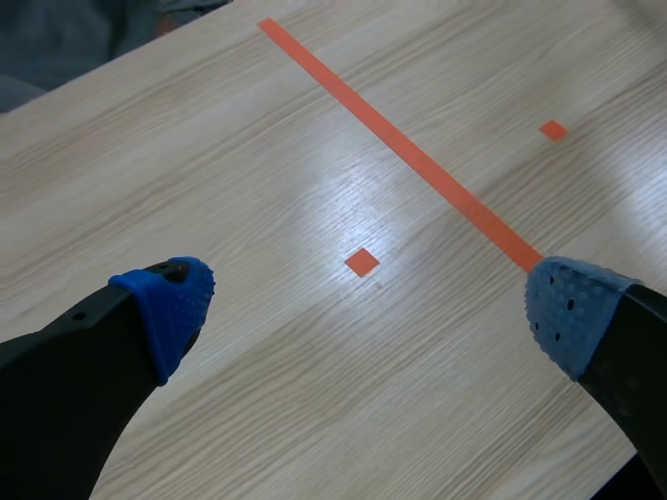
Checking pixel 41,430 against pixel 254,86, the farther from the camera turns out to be pixel 254,86.
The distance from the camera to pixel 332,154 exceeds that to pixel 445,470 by 12.1 centimeters.
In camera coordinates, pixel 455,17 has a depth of 44.8 centimeters.
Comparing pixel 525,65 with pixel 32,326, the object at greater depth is pixel 525,65.
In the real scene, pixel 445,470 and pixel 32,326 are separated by 33.0 centimeters, point to point.
